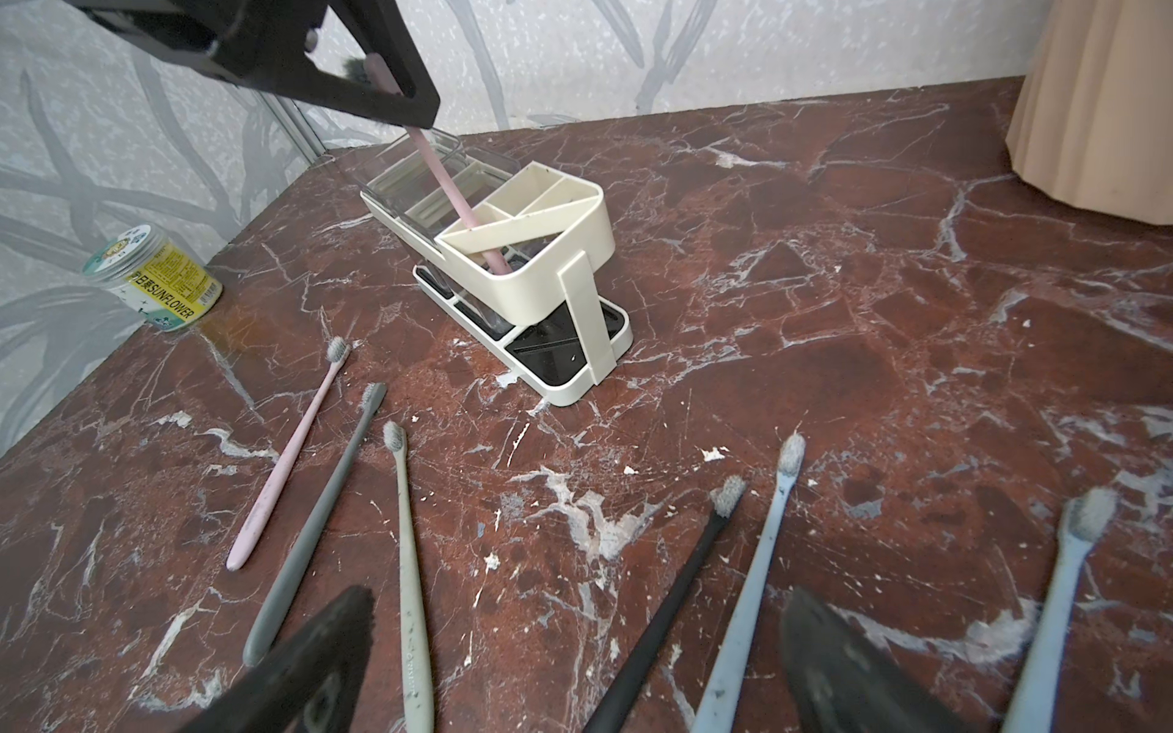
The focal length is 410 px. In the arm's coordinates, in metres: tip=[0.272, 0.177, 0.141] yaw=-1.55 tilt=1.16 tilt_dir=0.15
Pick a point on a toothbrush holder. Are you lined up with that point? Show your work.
Toothbrush holder: at (548, 285)
Going straight down, the gripper lands at: (647, 665)
Gap right in the picture: about -0.026 m
Gap up in the picture: about 0.152 m
Picture right, in the arm's axes = (cos(yaw), sin(yaw)) = (cos(-1.55), sin(-1.55)) = (0.021, -1.000)
Picture up, in the arm's axes = (-sin(yaw), cos(yaw)) = (1.000, 0.021)
Move = gap right * picture right + gap up * picture up = -0.026 * (0.021, -1.000) + 0.152 * (1.000, 0.021) = (0.151, 0.029) m
Target = tip + move = (0.272, 0.177) + (0.151, 0.029) = (0.423, 0.206) m
Distance to move = sqrt(0.151^2 + 0.029^2) = 0.154 m
Lined up (within 0.02 m)? 0.154 >= 0.02, so no
